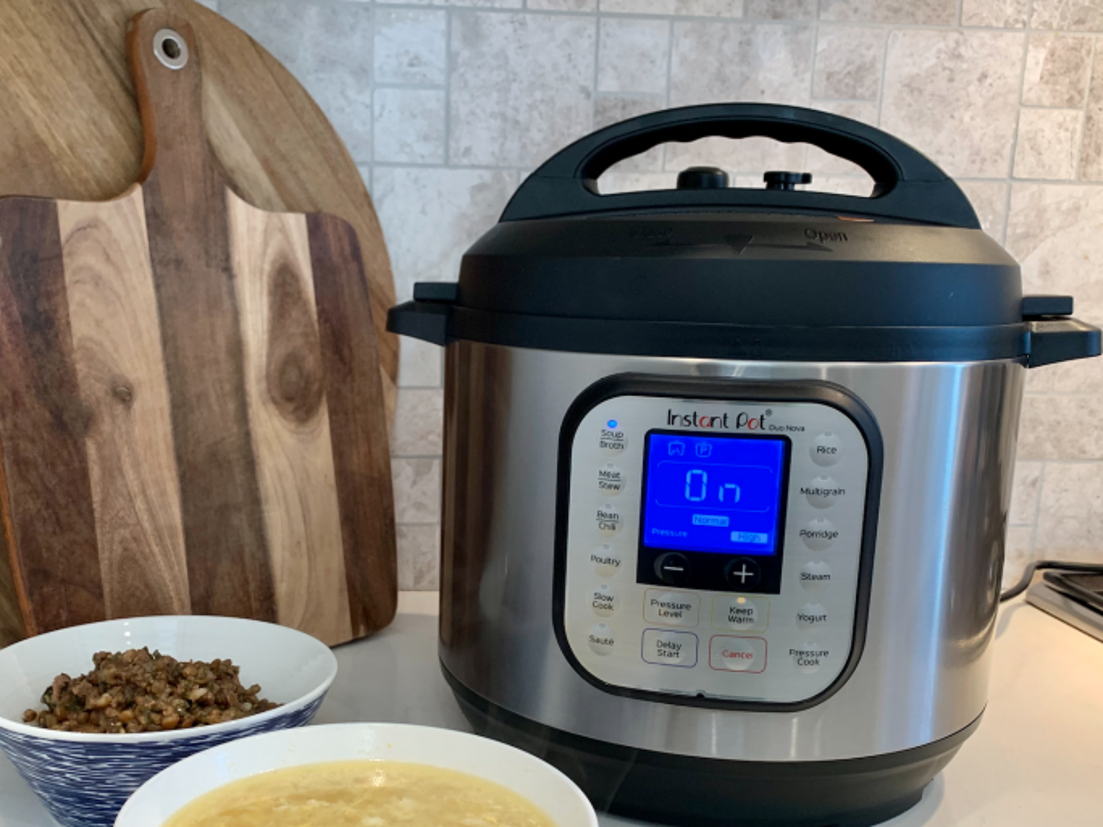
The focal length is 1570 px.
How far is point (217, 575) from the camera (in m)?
0.900
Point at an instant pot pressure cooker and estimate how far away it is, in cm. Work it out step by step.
Pixel: (730, 474)
Edge pixels: (706, 822), (759, 105)
Size in pixels = sqrt((759 - 706)^2 + (822 - 105)^2) = 719 px
Actual size: about 31.1 cm
Depth = focal length * actual size / size in pixels = 1570 * 31.1 / 719 = 67.9 cm
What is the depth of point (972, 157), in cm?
104.8
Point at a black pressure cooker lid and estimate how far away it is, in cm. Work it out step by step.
Pixel: (748, 260)
Edge pixels: (419, 285), (1068, 299)
Size in pixels = sqrt((1068 - 419)^2 + (299 - 285)^2) = 649 px
Actual size: about 27.5 cm
Depth = focal length * actual size / size in pixels = 1570 * 27.5 / 649 = 66.5 cm
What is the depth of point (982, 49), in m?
1.034
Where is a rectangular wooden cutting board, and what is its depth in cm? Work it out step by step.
Pixel: (183, 393)
Edge pixels: (139, 15), (236, 654)
Size in pixels = sqrt((236 - 139)^2 + (654 - 15)^2) = 646 px
Actual size: about 36.6 cm
Depth = focal length * actual size / size in pixels = 1570 * 36.6 / 646 = 89.0 cm
